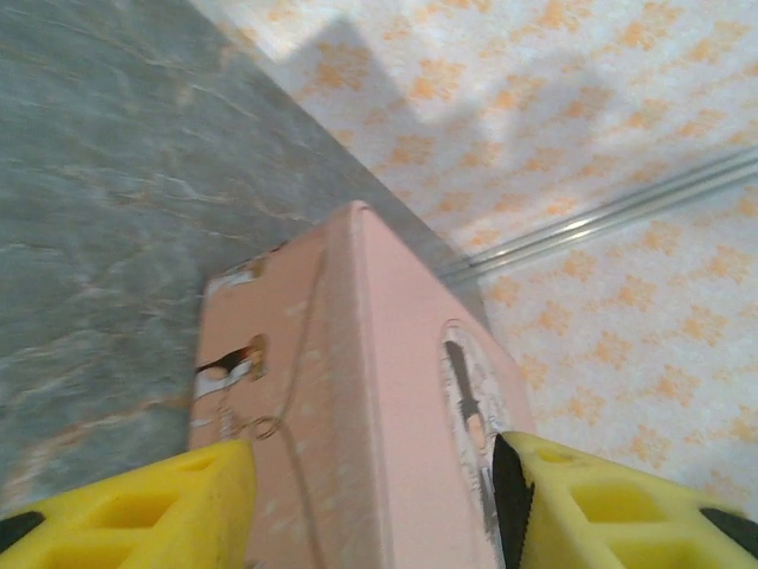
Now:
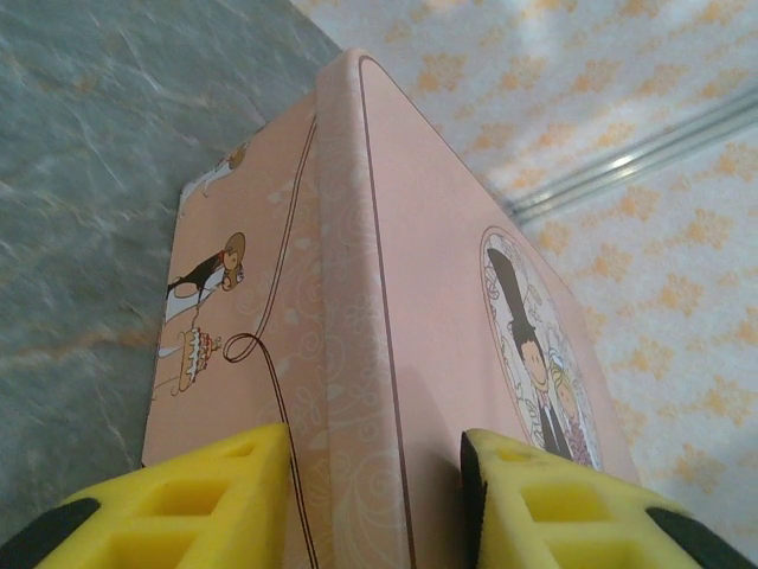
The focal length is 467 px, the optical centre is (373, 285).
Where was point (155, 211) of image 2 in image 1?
[188, 296]
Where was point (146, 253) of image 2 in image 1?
[182, 332]
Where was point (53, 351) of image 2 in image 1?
[123, 414]
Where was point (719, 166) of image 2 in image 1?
[646, 239]
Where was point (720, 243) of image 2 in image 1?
[646, 306]
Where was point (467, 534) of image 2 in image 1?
on the gripper
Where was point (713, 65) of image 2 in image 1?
[639, 158]
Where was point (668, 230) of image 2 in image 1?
[603, 292]
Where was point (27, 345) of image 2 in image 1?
[107, 410]
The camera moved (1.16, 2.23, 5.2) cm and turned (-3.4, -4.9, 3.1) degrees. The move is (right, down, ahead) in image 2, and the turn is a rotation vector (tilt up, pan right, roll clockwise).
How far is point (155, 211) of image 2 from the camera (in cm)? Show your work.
Match in image 1: (188, 296)
Lens distortion: small
Corrected for the turn = (188, 296) rotated by (3.4, 4.9, -3.1) degrees = (233, 277)
Shift in x = 233 − 155 = 78 px
Pixels from centre = 233 − 373 = -140 px
Depth = (focal length × move right − pixels from centre × move ahead) / shift = (467 × 1.16 − (-140) × 5.2) / 78 = (541.72 − (-728)) / 78 = 1269.72 / 78 = 16.3 cm
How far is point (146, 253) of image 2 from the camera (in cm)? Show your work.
Match in image 1: (182, 332)
Lens distortion: small
Corrected for the turn = (182, 332) rotated by (3.4, 4.9, -3.1) degrees = (230, 312)
Shift in x = 230 − 146 = 84 px
Pixels from centre = 230 − 373 = -143 px
Depth = (focal length × move right − pixels from centre × move ahead) / shift = (467 × 1.16 − (-143) × 5.2) / 84 = (541.72 − (-743.6)) / 84 = 1285.32 / 84 = 15.3 cm
